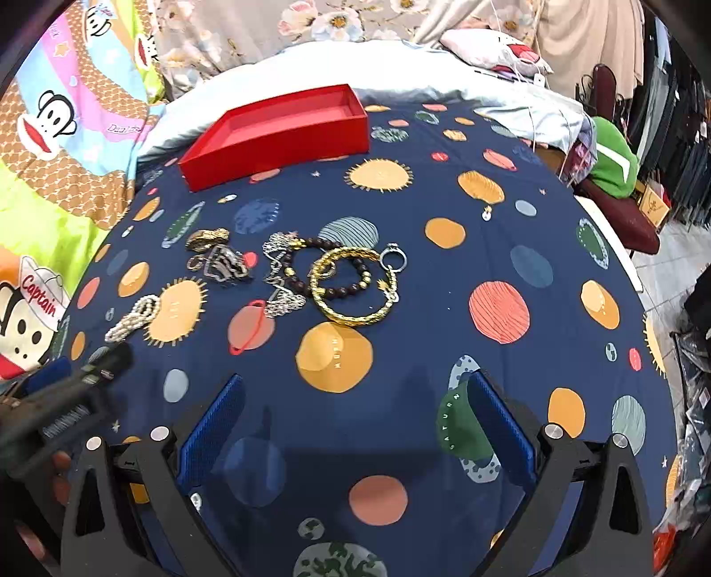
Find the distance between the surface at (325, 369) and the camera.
16.0 cm
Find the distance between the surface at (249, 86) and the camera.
56.0 cm
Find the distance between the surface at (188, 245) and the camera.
23.0 cm
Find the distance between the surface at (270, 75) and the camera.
63.3 cm
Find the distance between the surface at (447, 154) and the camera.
29.4 cm
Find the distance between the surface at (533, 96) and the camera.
45.0 cm
